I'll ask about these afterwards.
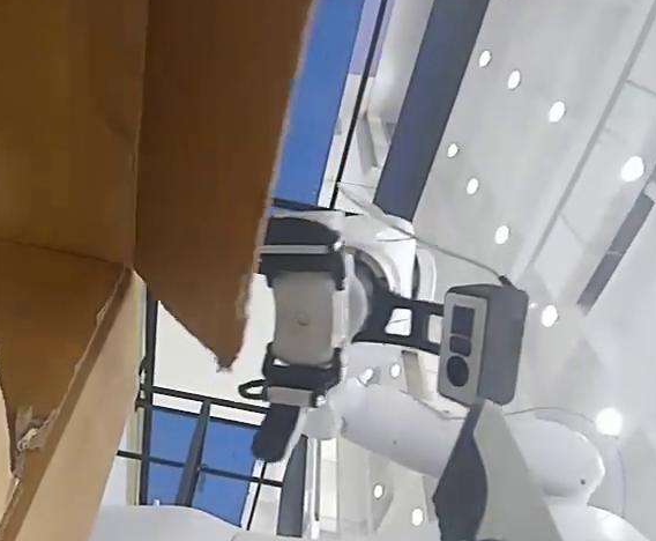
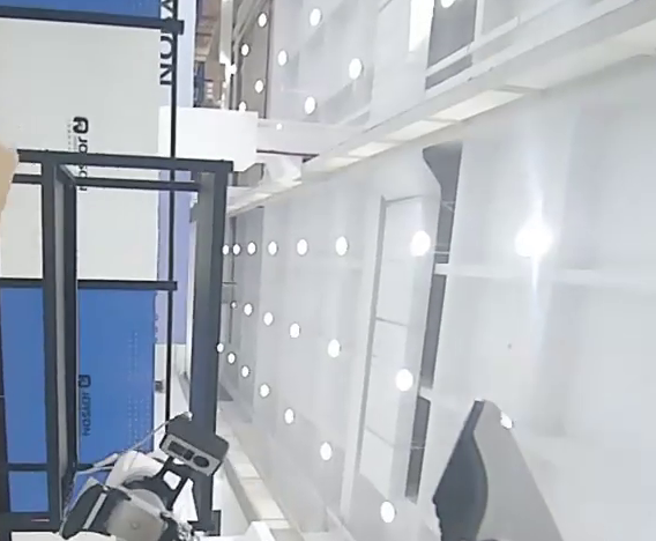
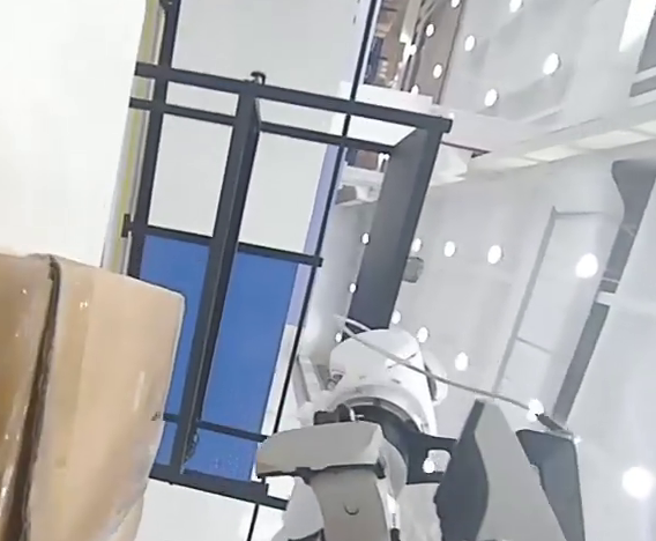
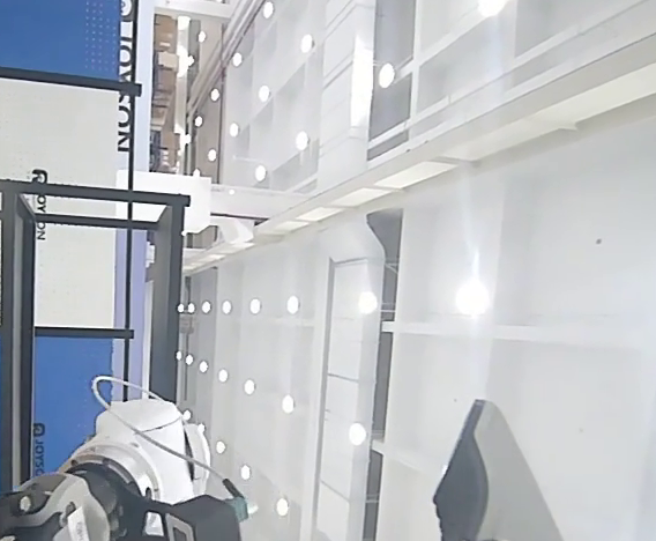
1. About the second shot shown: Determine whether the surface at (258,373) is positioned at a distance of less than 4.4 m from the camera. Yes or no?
No.
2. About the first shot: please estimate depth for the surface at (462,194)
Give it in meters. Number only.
7.31
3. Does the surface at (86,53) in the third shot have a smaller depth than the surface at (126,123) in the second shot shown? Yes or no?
Yes.
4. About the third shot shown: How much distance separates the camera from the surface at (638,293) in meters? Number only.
5.34
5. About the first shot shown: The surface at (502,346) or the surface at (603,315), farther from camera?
surface at (603,315)
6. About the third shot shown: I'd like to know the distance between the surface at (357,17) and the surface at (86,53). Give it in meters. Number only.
2.74
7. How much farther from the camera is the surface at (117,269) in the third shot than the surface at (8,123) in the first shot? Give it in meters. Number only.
2.92
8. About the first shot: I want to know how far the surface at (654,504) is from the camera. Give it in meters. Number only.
4.66
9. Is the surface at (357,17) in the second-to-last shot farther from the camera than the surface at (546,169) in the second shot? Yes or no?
No.
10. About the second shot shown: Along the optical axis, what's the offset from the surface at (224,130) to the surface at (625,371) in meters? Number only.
-1.99
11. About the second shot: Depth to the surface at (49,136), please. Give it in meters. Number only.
2.89
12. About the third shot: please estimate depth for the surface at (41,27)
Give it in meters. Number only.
0.43
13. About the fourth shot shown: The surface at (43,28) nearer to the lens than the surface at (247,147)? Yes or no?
Yes.
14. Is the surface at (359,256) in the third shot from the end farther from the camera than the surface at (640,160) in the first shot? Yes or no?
Yes.
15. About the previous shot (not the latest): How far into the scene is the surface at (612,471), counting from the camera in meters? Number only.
4.96
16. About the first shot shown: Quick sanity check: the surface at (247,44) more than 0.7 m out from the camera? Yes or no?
No.
